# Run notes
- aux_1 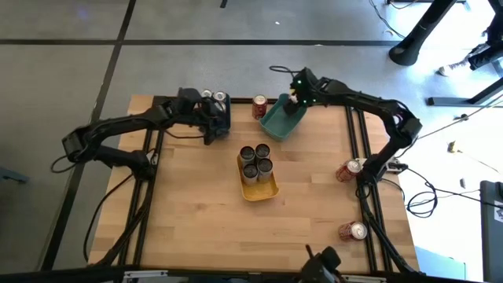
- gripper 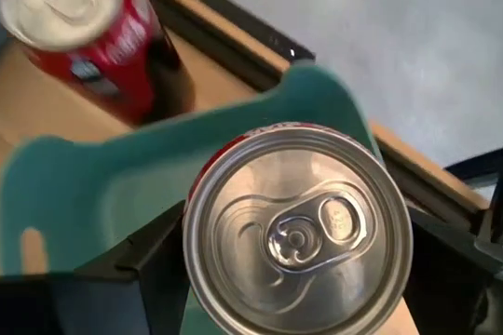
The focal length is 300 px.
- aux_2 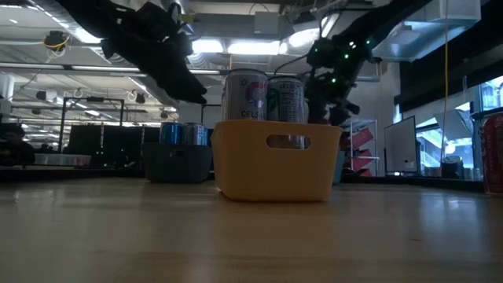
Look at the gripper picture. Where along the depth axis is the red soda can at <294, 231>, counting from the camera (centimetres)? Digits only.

7.4

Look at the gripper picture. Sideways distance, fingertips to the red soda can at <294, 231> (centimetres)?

left: 0.4

